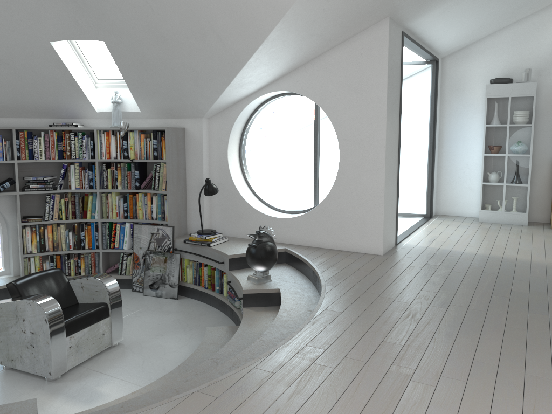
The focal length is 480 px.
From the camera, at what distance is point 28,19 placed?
15.2 ft

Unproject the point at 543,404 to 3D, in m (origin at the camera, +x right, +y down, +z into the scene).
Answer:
(1.28, 1.01, 2.28)

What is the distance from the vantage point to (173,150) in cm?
583

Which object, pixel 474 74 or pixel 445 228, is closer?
pixel 445 228

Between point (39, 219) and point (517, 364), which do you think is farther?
point (39, 219)

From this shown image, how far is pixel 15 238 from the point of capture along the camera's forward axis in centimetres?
605

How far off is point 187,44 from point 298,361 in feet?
10.5

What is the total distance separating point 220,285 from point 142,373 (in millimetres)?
1580

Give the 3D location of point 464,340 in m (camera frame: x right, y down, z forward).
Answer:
(1.17, 0.92, 2.97)

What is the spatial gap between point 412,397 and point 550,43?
20.5 ft

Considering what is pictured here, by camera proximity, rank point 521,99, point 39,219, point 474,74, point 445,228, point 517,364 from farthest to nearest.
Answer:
point 521,99 → point 474,74 → point 445,228 → point 39,219 → point 517,364

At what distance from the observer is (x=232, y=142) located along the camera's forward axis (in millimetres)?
5950

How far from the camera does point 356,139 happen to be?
5090 millimetres

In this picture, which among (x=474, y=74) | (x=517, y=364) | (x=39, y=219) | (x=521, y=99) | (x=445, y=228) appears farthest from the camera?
(x=521, y=99)

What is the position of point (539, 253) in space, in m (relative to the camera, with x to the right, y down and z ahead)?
(2.85, 0.66, 5.17)

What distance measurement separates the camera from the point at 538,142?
692cm

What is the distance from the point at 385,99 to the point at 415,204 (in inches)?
977

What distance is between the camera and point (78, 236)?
604 cm

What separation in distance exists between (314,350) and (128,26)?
3.49m

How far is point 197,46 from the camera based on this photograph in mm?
4586

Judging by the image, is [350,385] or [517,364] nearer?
[350,385]

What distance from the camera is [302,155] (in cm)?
2576

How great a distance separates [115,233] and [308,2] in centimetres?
381
